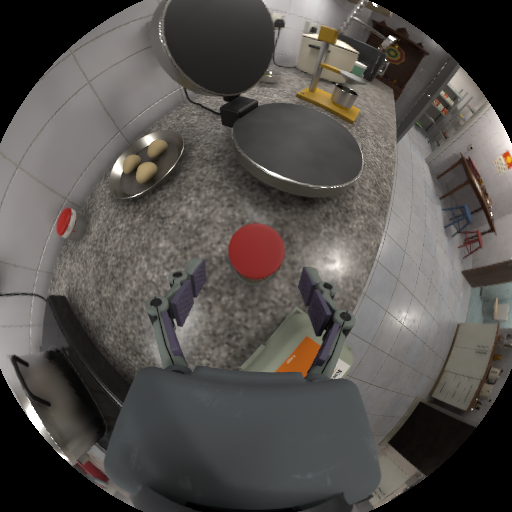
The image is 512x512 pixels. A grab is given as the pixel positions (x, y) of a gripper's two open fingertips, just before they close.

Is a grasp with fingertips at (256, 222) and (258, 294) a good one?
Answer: Yes

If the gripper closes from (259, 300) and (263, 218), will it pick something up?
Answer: Yes

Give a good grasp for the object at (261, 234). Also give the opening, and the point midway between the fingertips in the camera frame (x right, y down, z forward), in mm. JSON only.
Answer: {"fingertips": [[222, 250], [289, 263]], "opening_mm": 69, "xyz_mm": [0, 1, 168]}

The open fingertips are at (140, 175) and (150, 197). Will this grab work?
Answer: No

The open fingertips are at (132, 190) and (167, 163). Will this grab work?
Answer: Yes

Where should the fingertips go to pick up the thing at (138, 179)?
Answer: [[136, 187], [162, 164]]

